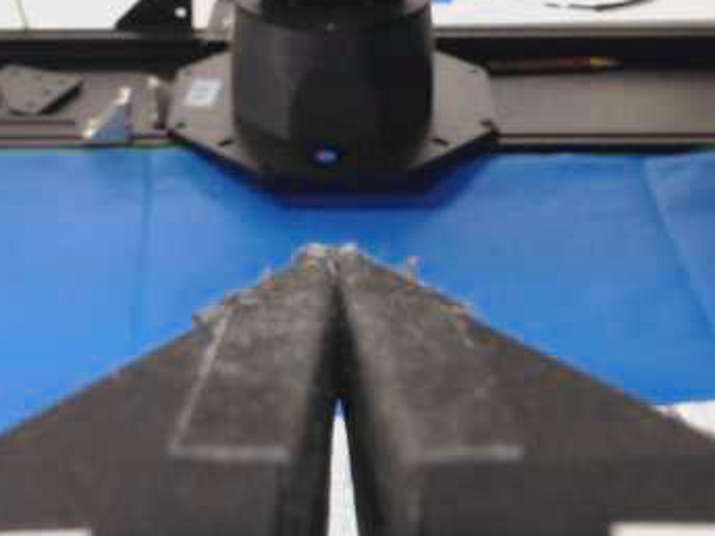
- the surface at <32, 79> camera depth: 89.4 centimetres.
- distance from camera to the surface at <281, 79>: 74.7 centimetres.
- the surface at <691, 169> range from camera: 81.5 centimetres.
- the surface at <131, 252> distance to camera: 72.8 centimetres.
